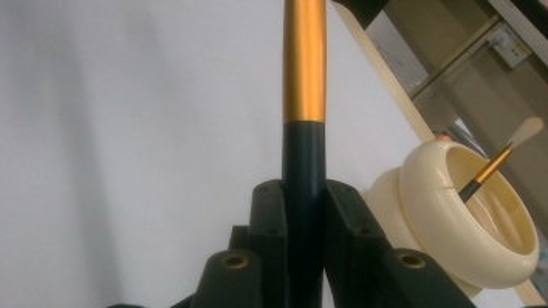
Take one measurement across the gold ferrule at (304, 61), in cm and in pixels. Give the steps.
True size ≈ 1.0 cm
Endpoints: (284, 61), (324, 61)
Size in the image = 324 - 284 = 40 px
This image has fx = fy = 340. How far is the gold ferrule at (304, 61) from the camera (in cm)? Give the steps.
Distance from the camera = focal length × true size / size in the image = 340 × 1.0 / 40 = 8.5 cm
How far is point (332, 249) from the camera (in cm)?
8.3
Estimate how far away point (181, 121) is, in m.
0.253
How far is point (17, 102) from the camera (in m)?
0.196
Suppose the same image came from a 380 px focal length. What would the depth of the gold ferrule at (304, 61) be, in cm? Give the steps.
Distance from the camera = focal length × true size / size in the image = 380 × 1.0 / 40 = 9.5 cm
